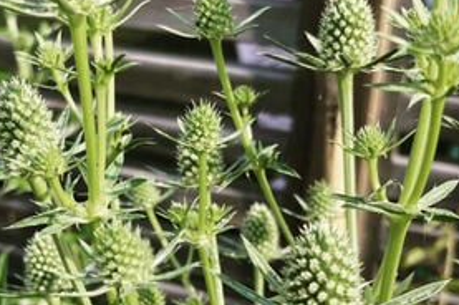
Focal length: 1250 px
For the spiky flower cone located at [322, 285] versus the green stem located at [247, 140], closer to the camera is the spiky flower cone.
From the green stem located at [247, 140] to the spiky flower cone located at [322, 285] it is 8cm.
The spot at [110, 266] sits 30cm from the camera.
